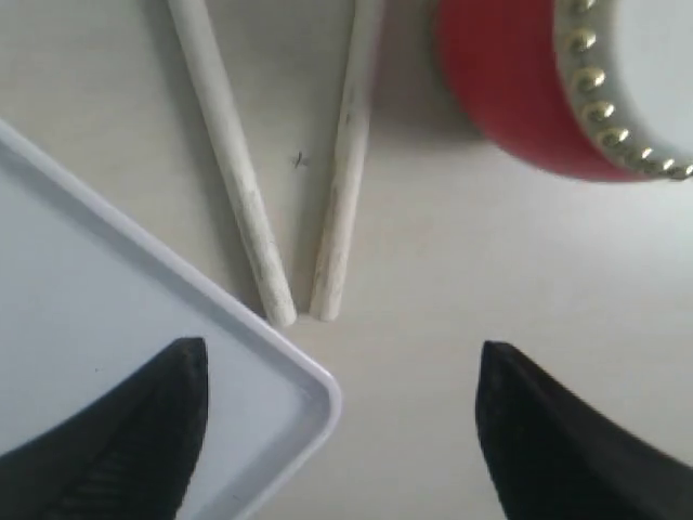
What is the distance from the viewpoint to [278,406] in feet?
0.931

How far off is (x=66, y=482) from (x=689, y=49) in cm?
20.4

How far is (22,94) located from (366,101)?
0.464 feet

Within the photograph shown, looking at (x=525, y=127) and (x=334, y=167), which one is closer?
(x=525, y=127)

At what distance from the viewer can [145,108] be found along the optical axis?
22.4cm

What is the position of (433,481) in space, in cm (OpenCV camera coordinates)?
(5.6, 15.4, 33.7)

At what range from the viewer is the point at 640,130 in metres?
0.180

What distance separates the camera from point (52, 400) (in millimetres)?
245

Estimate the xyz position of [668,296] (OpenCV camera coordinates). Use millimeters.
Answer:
(214, 40, 356)

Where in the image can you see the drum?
(531, 96)

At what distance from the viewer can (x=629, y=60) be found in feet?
0.555

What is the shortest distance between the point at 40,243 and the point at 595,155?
0.221 metres

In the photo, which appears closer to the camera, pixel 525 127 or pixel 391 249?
pixel 525 127

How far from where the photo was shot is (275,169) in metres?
0.248

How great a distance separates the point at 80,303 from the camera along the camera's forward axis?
23.6cm

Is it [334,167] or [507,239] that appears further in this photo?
[507,239]

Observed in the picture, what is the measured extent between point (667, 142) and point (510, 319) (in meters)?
0.158

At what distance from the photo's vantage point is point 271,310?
0.861 ft
